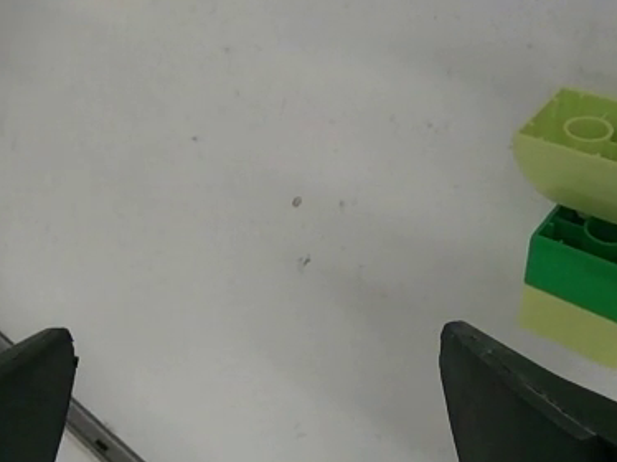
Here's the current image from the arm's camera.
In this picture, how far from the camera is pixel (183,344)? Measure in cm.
Around 36.1 centimetres

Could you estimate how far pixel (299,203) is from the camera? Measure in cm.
Around 29.1 centimetres

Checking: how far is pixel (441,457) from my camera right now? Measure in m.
Around 0.267 metres

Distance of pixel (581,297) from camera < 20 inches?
Yep

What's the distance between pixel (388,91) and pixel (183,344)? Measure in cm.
Around 18.8 centimetres

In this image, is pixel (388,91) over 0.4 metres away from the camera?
Nope

